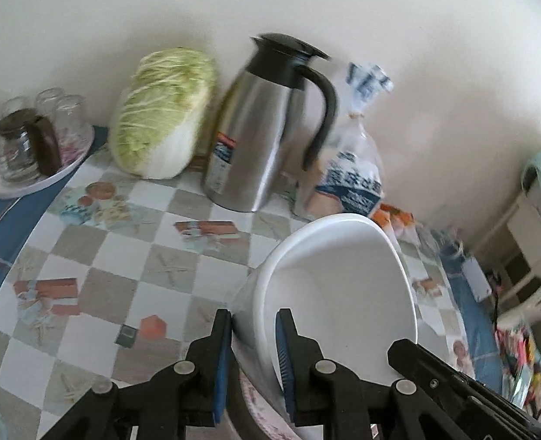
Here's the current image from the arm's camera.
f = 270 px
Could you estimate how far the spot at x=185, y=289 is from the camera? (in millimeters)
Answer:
I'd say 304 millimeters.
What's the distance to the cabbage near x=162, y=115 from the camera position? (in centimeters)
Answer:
Depth: 31.6 centimeters.
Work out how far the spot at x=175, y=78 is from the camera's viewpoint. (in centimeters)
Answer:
About 29.5 centimeters from the camera.
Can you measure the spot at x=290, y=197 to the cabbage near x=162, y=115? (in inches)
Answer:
~11.2 inches
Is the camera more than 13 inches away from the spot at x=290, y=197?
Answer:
Yes.
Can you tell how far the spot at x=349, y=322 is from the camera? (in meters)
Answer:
Somewhere near 0.154 meters.
